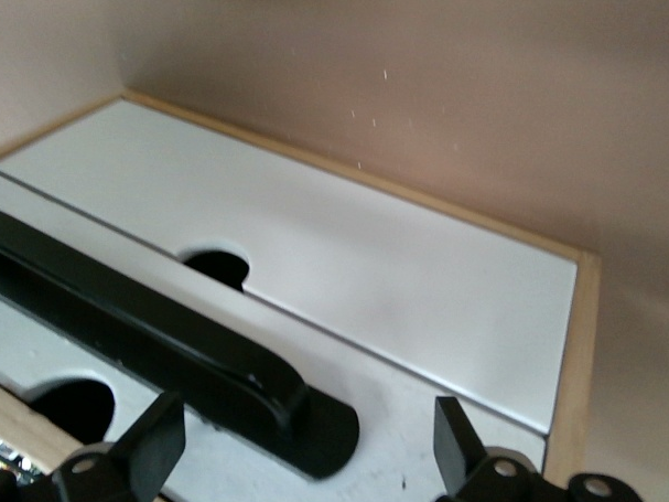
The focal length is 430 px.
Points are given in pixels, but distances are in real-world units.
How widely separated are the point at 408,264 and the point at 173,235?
4.84 inches

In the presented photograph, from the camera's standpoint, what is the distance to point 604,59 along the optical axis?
170 mm

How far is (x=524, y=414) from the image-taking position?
0.166 m

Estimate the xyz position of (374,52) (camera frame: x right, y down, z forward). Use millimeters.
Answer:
(20, -100, 214)

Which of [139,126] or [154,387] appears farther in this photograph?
[139,126]

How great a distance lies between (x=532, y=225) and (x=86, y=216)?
0.243 metres

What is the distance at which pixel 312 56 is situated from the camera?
0.231 meters

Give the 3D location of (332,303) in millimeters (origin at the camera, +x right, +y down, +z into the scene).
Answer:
(-1, 25, 200)

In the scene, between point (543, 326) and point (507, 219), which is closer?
point (543, 326)

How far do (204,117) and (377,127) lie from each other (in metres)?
0.129

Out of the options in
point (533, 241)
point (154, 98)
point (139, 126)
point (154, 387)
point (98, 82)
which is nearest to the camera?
point (154, 387)

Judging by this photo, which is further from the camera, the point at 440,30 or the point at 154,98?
the point at 154,98

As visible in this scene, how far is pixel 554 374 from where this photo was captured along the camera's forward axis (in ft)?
0.582

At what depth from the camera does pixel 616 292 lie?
0.234m

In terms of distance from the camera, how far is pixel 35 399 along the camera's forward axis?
0.556ft

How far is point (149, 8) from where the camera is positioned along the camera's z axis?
0.863ft

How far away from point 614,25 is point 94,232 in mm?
253

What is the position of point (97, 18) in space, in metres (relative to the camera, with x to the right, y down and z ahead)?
(-0.161, -0.158, 0.289)

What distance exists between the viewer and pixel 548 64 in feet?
0.592

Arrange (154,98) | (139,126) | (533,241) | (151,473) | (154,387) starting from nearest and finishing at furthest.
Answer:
(151,473)
(154,387)
(533,241)
(139,126)
(154,98)

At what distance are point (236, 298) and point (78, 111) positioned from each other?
205mm

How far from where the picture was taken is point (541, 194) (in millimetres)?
219

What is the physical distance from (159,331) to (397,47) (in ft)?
0.548
